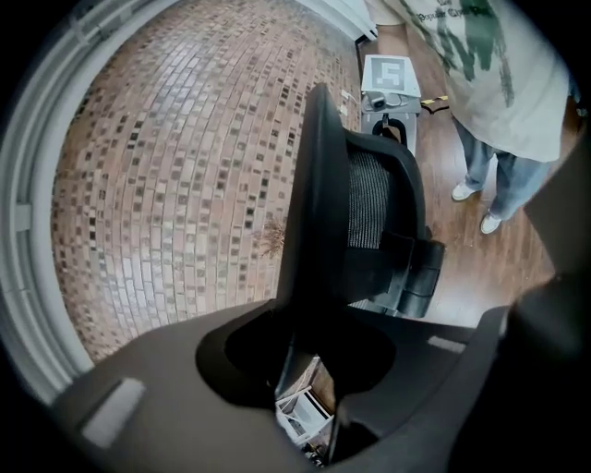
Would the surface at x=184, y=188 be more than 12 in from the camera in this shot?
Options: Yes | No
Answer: Yes
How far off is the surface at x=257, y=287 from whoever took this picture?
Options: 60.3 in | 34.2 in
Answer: 34.2 in
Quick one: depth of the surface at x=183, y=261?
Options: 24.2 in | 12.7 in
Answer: 24.2 in
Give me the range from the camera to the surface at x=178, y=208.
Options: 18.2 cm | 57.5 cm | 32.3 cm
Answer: 57.5 cm
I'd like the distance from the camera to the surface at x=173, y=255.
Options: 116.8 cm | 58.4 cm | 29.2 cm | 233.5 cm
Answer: 58.4 cm
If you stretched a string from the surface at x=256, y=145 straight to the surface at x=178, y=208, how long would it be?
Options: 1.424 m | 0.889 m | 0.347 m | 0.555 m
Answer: 0.555 m
